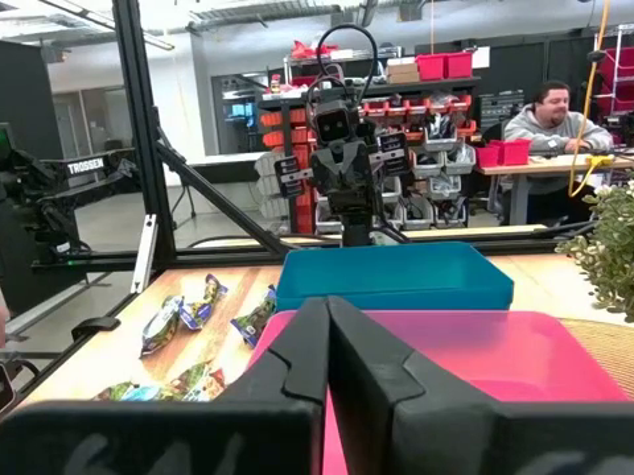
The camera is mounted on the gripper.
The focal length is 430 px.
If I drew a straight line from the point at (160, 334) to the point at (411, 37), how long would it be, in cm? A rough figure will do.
around 432 cm
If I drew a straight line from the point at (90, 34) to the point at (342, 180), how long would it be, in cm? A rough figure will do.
around 447 cm
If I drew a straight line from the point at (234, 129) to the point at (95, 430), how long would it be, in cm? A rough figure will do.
around 458 cm
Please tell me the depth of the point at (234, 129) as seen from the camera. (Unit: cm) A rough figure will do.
around 439 cm
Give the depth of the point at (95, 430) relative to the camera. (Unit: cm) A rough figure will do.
around 3 cm
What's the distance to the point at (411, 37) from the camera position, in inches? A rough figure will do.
around 163 in
